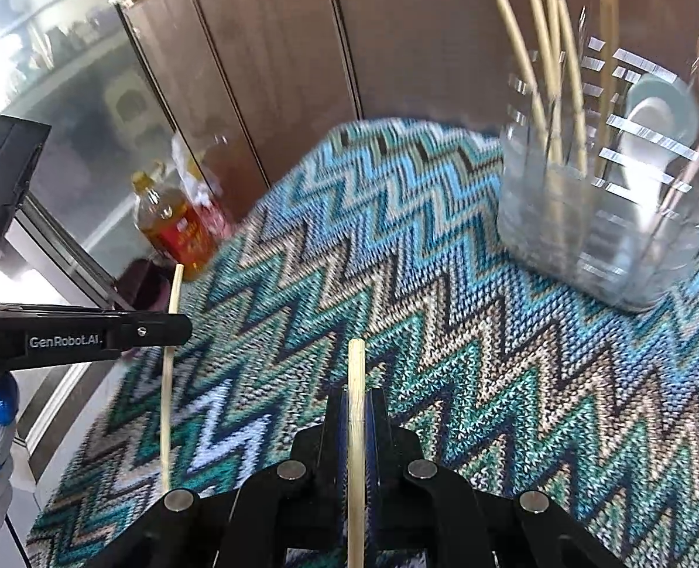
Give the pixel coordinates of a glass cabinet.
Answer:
[13,54]

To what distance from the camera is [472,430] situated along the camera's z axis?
0.588ft

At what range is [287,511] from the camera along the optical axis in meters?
0.066

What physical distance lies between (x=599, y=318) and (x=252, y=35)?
0.526 metres

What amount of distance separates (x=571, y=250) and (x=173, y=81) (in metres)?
0.753

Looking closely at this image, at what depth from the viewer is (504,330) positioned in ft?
0.693

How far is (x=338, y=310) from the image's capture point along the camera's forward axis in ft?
0.809

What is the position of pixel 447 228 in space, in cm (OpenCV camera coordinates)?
(7.6, -4.4, 27.1)

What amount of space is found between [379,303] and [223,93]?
0.526 metres

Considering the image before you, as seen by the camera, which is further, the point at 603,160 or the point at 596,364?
the point at 596,364

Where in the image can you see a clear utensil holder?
(581, 212)

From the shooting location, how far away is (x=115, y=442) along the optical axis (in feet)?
0.695

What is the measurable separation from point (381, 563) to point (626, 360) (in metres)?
0.190

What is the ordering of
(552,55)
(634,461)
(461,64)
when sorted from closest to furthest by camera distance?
(634,461) < (552,55) < (461,64)

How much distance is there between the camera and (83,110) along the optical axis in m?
0.677

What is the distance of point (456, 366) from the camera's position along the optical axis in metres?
0.205

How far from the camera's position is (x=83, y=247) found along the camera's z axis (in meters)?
0.821

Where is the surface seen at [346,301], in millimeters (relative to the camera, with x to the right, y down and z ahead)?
(-2, 12, 249)

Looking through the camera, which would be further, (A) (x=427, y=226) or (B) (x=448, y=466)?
(A) (x=427, y=226)
